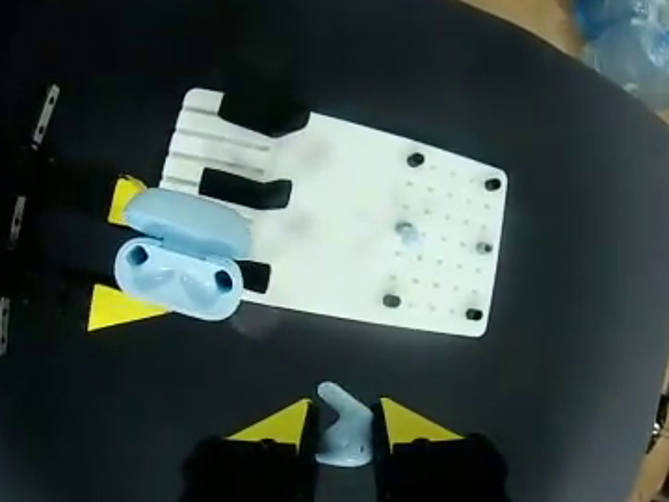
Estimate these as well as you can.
Pick the farther one: the spot at (541, 311) or the spot at (298, 385). Tell me briefly.
It would be the spot at (541, 311).
What is the direct line distance between the spot at (368, 190) and the spot at (389, 285)? Tell me briefly.
Somewhere around 7.9 centimeters.
distance from camera to the spot at (192, 409)? Tell me briefly.
28.7 centimeters from the camera.
Please compare the spot at (662, 432) and the spot at (368, 190) and say which is nearer to the camera. Tell me briefly.
The spot at (368, 190), it seems.
Looking at this photo, what's the depth of the spot at (389, 285)? Tell me briefly.
Depth: 31.8 centimeters.
What depth would a depth sensor at the camera report for the spot at (110, 43)? Tell me briefly.
27.7 centimeters from the camera.
